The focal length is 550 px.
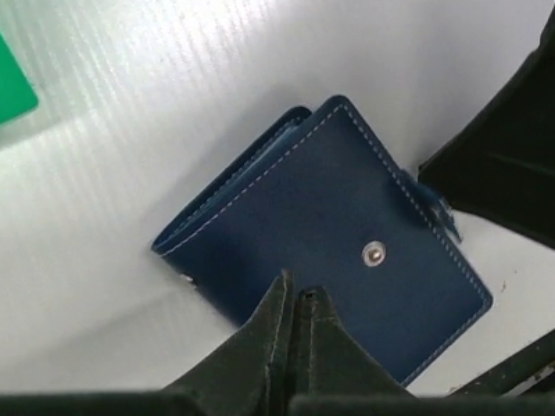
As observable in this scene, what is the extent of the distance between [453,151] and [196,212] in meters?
0.09

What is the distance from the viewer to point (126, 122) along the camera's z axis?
17.9cm

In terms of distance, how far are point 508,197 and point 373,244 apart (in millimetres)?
48

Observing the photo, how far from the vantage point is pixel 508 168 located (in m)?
0.17

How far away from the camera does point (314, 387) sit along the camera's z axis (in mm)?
80

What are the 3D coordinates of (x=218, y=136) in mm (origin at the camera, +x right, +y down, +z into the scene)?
(-20, -24, 189)

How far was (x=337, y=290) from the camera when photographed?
18.8 cm

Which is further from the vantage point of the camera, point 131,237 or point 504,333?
point 504,333

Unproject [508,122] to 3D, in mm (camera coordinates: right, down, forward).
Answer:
(71, -26, 161)

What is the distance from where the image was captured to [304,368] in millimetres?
88

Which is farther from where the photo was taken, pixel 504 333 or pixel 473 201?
pixel 504 333

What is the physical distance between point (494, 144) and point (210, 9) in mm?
103

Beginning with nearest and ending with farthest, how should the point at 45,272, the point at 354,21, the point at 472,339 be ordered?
the point at 45,272 → the point at 354,21 → the point at 472,339

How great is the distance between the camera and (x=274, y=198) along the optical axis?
0.18 m

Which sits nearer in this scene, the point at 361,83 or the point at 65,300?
the point at 65,300

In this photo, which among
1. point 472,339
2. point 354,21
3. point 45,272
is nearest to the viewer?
point 45,272

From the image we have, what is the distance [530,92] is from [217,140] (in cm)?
10.1

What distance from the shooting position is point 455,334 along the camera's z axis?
0.21 metres

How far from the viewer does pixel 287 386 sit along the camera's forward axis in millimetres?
82

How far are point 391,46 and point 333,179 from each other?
0.07 metres

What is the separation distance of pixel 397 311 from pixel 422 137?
0.235 feet

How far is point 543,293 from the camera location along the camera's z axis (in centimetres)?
25.0

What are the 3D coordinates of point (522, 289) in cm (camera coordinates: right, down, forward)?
(11.6, 3.8, 24.5)
